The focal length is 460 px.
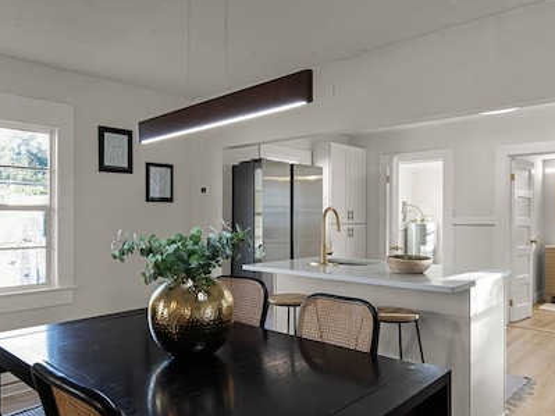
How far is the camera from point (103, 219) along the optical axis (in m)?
3.98

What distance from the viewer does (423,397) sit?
139cm

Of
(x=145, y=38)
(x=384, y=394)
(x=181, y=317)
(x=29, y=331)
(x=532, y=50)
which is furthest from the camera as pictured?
(x=145, y=38)

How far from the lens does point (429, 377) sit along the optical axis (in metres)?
1.48

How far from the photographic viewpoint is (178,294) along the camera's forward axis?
1.64m

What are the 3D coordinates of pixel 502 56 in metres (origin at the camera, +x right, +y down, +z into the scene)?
(1.31, -0.88, 2.69)

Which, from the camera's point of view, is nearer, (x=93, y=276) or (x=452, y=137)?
(x=93, y=276)

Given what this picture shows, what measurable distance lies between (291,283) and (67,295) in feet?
6.02

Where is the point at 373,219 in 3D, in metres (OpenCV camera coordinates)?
(1.28, 0.15, 6.15)

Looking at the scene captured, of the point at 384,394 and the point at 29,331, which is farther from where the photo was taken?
the point at 29,331

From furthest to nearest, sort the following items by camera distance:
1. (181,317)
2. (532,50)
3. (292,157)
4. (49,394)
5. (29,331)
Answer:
(292,157) > (532,50) > (29,331) > (181,317) > (49,394)

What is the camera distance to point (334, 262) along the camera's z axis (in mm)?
3508

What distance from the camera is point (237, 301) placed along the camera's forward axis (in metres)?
2.65

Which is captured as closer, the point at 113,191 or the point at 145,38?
the point at 145,38

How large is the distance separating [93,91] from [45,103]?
1.47ft

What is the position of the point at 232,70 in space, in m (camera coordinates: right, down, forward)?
(-0.36, -1.10, 3.71)

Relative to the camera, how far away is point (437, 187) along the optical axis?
7.96 meters

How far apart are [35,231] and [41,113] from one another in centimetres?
92

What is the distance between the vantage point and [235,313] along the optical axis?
2641 mm

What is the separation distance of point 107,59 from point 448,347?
10.1 feet

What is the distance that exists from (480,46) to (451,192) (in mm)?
2968

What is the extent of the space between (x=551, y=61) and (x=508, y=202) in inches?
113

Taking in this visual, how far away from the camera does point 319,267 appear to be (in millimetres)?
3152
